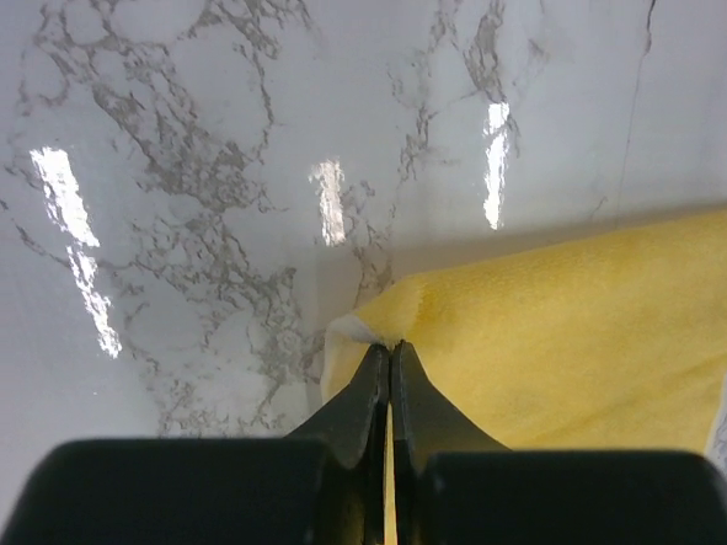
<question>how far left or right do the fingers have to go to be in line with the yellow towel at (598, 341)
Roughly is fine.</question>
<answer>4 in to the right.</answer>
<question>How far ahead of the fingertips is the yellow towel, measured along the gripper's pointing direction? Roughly is fine.</question>
<answer>2 in.</answer>
